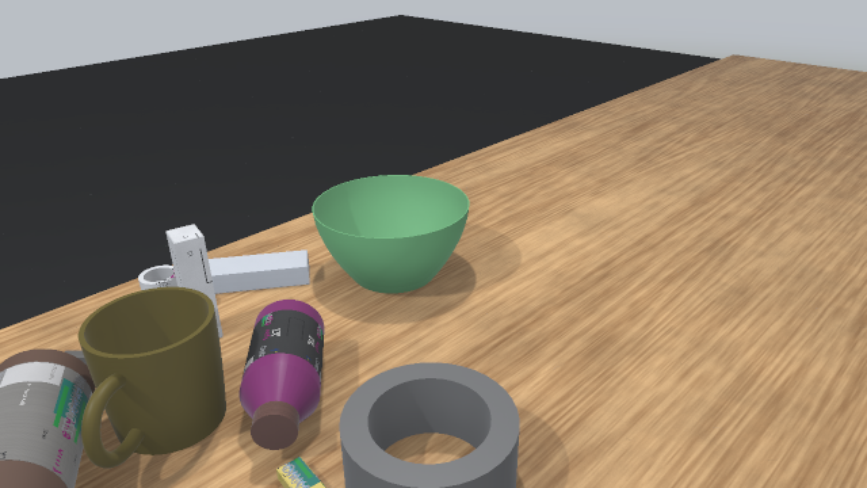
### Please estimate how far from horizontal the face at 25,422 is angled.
around 21°

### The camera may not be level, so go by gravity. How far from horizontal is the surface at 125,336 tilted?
around 87°

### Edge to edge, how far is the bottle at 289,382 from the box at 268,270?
around 4.4 inches

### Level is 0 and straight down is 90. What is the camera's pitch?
around 27°

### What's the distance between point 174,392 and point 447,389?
around 7.0 inches

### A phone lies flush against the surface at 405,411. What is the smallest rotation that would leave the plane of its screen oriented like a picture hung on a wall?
around 0°

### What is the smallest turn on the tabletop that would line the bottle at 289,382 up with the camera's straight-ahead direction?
around 6°

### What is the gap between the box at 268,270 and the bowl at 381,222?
around 1.0 inches

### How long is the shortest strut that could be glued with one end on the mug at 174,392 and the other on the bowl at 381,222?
around 5.5 inches

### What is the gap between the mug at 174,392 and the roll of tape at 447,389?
around 3.9 inches

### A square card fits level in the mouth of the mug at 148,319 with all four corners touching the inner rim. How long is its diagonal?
around 3.1 inches

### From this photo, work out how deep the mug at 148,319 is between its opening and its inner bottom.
around 3.2 inches

